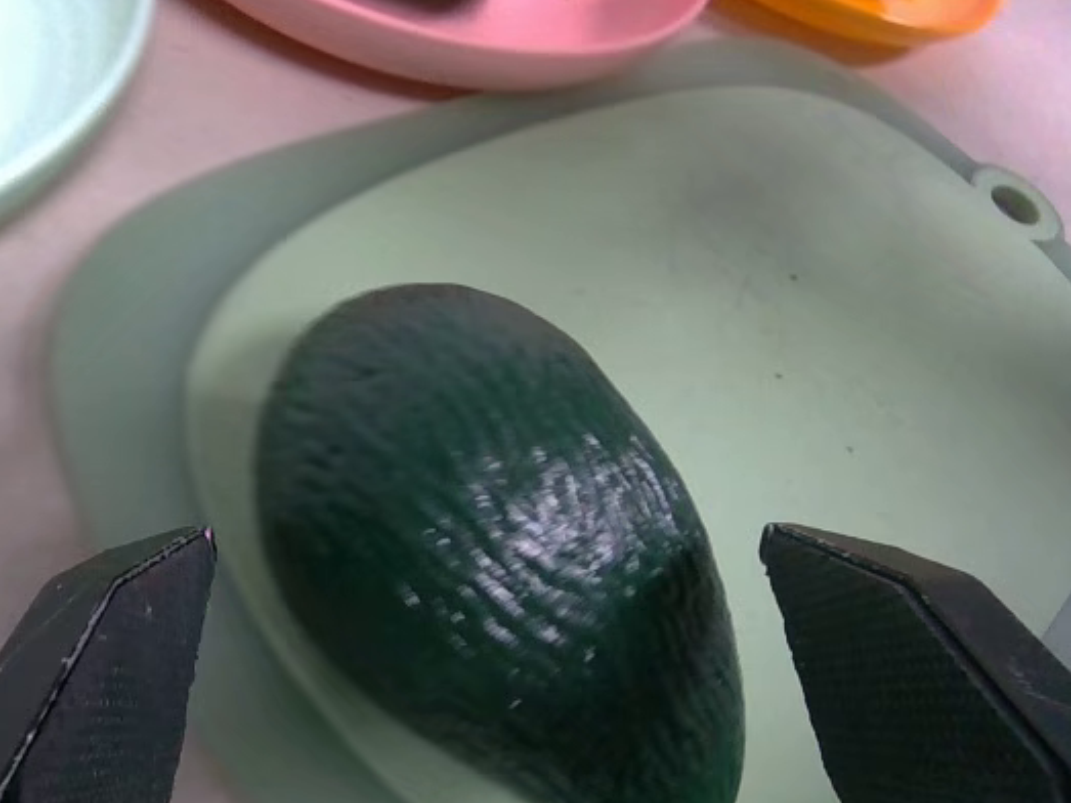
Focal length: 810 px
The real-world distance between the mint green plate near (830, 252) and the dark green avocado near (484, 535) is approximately 192 mm.
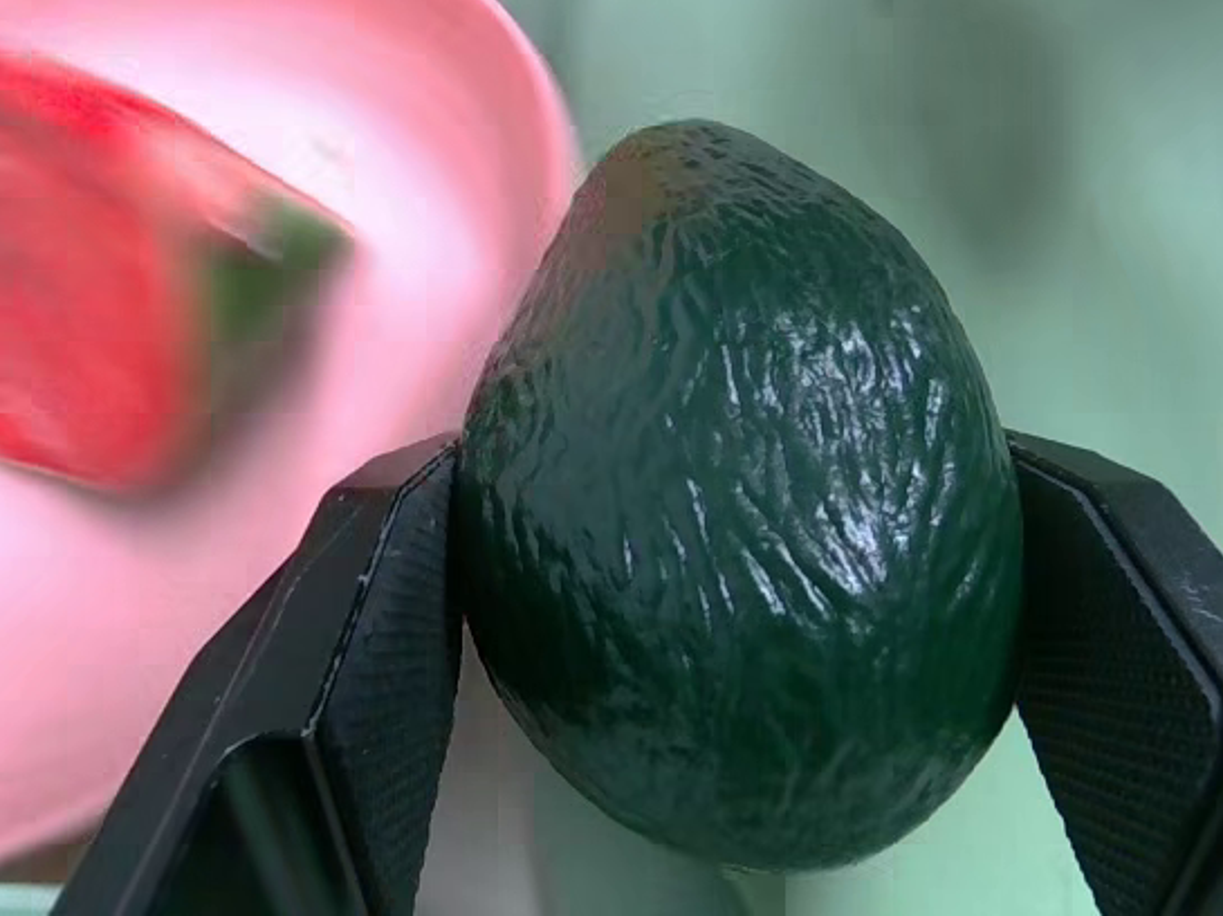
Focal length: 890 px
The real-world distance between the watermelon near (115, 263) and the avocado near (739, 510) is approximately 126 mm.
